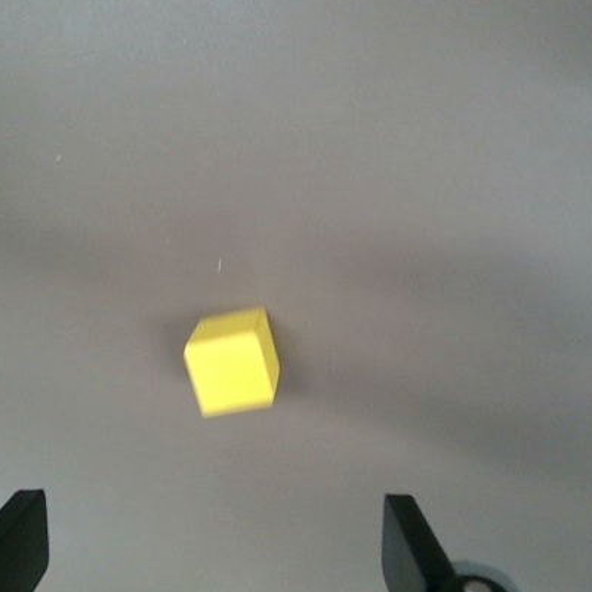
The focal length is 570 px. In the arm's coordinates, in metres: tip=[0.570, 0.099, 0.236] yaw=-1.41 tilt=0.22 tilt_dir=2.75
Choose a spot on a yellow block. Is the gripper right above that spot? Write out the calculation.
Yellow block: pixel (233, 364)
Where the gripper would land: (279, 279)
Gap right in the picture ≈ -0.026 m
Gap up in the picture ≈ -0.041 m
Picture right, in the arm's axes = (cos(yaw), sin(yaw)) = (cos(-1.41), sin(-1.41)) = (0.160, -0.987)
Picture up, in the arm's axes = (-sin(yaw), cos(yaw)) = (0.987, 0.160)
Move = gap right × picture right + gap up × picture up = -0.026 × (0.160, -0.987) + (-0.041) × (0.987, 0.160) = (-0.045, 0.019) m
Goal = tip + move = (0.570, 0.099) + (-0.045, 0.019) = (0.525, 0.118) m
Distance to move = √((-0.045)² + 0.019²) = 0.049 m
Lined up (within 0.02 m)? 0.049 ≥ 0.02, so no
